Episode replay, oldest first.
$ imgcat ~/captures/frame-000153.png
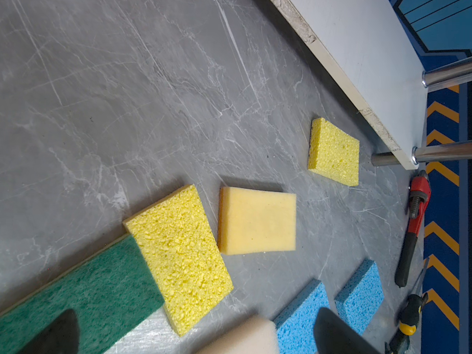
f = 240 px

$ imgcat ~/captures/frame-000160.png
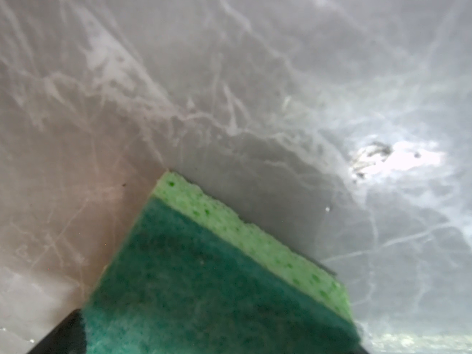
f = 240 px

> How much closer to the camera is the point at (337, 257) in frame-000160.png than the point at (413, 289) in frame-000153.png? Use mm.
540
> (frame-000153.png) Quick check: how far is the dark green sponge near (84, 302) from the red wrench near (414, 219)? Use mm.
687
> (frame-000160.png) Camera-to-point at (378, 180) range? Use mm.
72
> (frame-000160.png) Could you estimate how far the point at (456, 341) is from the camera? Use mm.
102
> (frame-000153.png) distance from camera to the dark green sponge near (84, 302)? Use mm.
168
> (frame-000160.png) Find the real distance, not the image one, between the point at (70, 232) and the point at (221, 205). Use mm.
58
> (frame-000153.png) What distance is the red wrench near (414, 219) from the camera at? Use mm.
622
